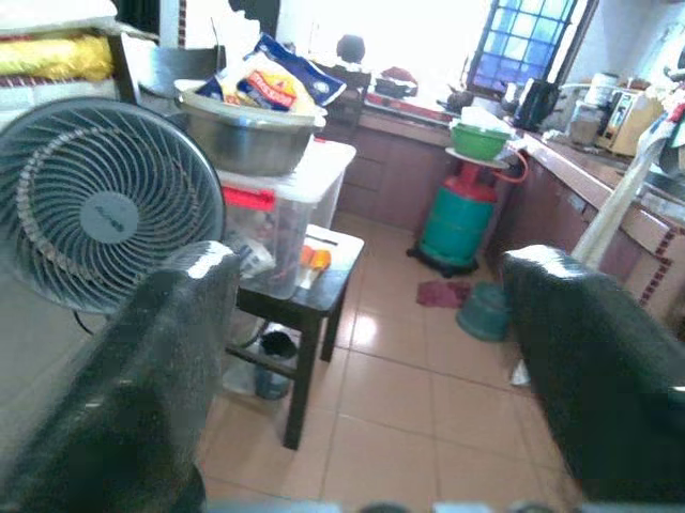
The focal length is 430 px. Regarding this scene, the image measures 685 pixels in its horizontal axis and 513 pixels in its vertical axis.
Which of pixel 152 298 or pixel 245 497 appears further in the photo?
pixel 245 497

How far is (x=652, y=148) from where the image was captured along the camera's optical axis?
1092mm

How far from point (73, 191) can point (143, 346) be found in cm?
50.2

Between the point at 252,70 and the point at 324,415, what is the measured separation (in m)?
0.865

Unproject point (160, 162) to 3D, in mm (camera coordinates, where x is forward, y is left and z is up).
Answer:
(499, 210, 103)

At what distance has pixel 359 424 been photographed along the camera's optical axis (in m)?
1.140

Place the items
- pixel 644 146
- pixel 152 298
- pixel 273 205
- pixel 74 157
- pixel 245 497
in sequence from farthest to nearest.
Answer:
pixel 644 146 → pixel 245 497 → pixel 273 205 → pixel 74 157 → pixel 152 298

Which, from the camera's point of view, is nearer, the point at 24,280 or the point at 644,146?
the point at 24,280

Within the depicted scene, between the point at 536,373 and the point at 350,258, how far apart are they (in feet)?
3.230

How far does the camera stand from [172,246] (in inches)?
20.75

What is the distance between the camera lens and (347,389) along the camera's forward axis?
1244 millimetres

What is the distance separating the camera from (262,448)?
3.358ft

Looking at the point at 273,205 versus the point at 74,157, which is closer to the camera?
the point at 74,157

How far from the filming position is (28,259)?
1.581 feet

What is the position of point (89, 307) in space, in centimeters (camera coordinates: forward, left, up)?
(51.3, 30.1, -6.6)

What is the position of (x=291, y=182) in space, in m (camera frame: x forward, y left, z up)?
(0.792, 0.092, 0.128)

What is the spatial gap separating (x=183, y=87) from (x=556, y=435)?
0.883 metres

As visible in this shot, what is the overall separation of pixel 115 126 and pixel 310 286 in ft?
1.737

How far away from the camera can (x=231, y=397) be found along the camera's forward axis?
1.141m

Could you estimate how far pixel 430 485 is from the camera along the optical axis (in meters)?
1.016

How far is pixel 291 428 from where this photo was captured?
1.004m

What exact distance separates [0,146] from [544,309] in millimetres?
542

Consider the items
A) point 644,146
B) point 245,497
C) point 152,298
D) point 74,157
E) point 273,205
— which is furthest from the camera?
point 644,146
